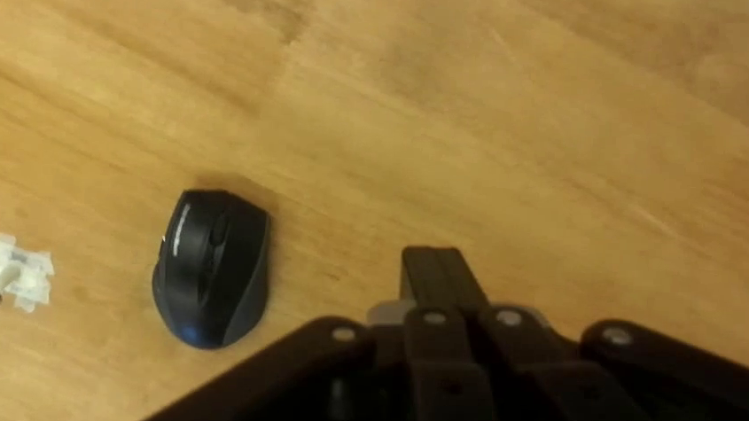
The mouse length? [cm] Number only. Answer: 10.1
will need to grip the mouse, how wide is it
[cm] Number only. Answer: 6.7
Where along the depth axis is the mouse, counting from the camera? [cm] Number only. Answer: 37.8
